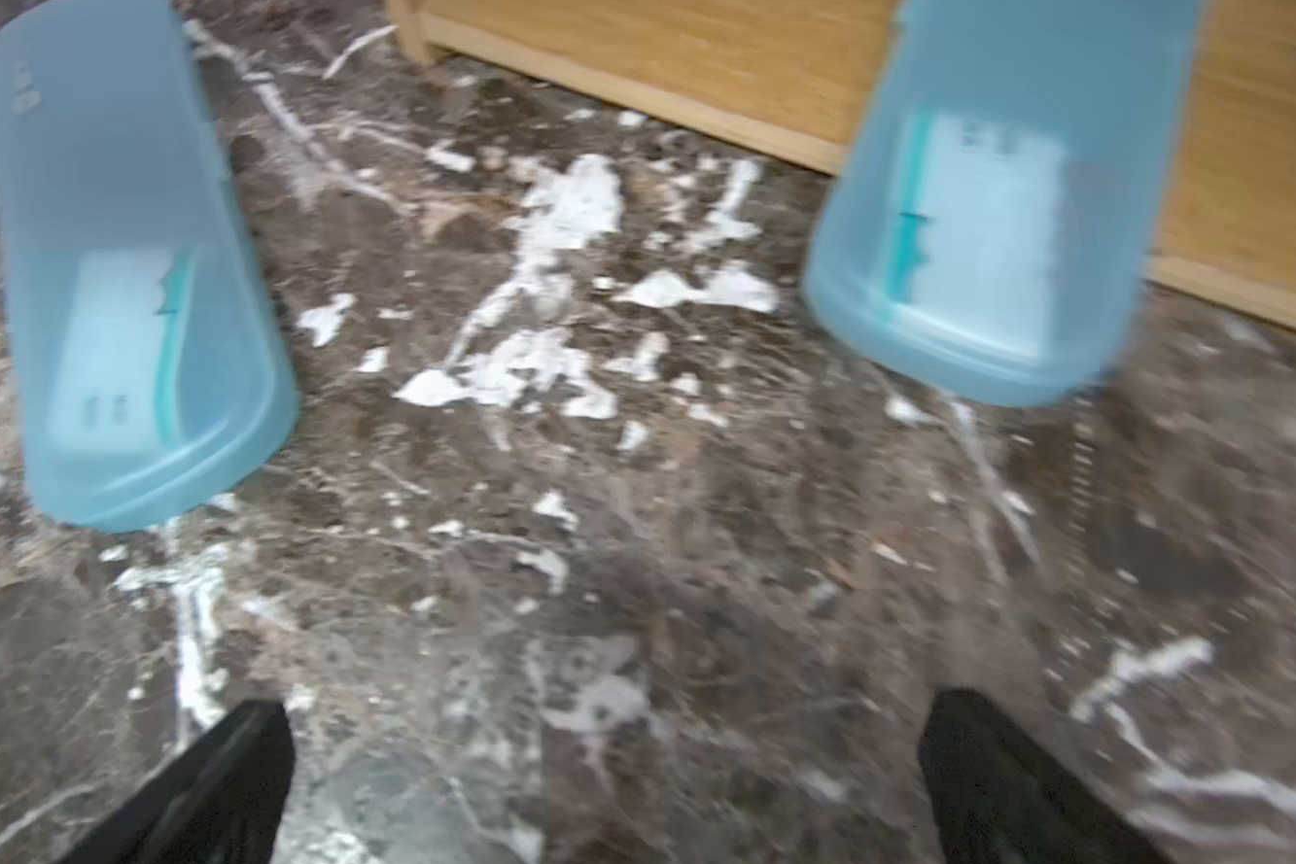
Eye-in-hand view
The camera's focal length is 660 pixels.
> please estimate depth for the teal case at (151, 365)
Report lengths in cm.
19.9 cm.
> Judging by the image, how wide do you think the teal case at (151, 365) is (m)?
0.079 m.
